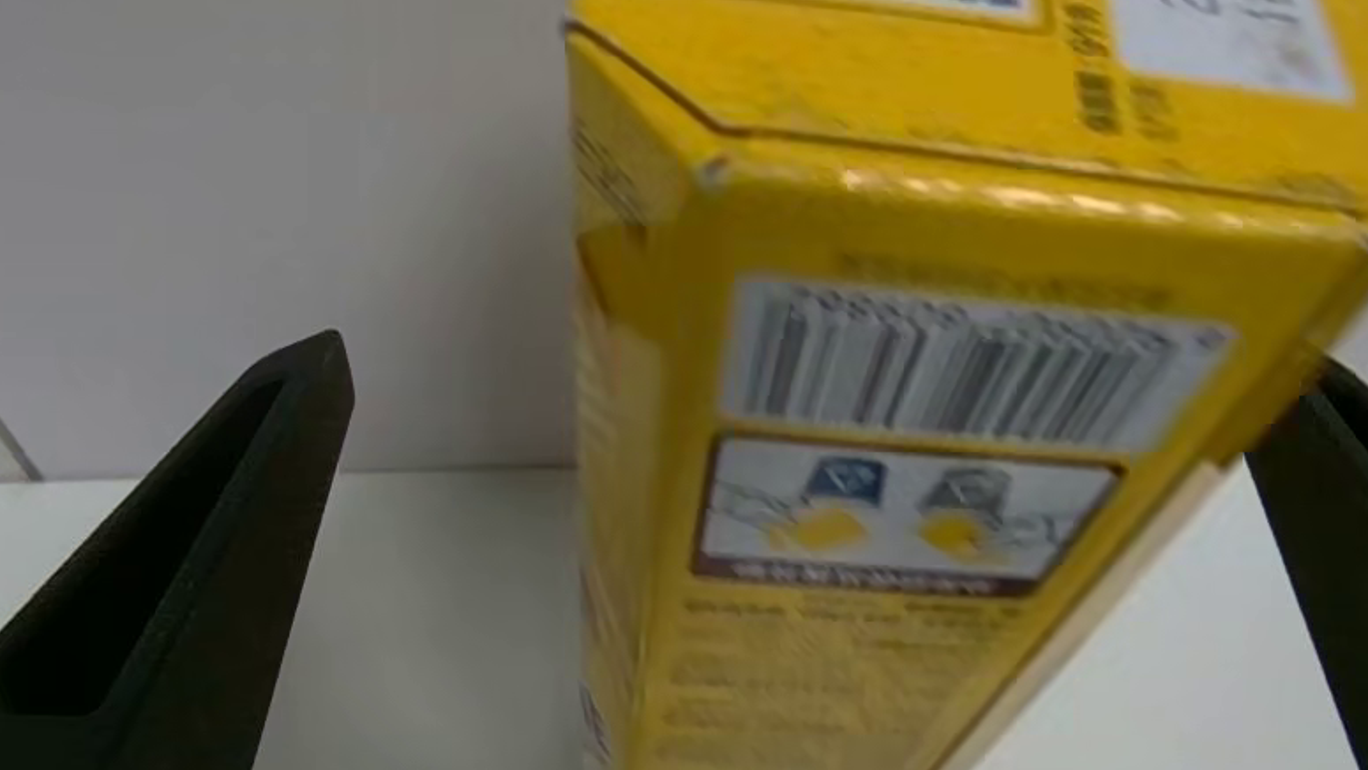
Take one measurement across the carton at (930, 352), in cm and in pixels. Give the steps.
Actual span ≈ 5.4 cm
Opposite edges: (576, 352), (1326, 352)
Apparent span = 1326 - 576 = 750 px
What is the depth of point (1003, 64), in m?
0.070
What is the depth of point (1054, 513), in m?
0.092
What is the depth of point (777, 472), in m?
0.088
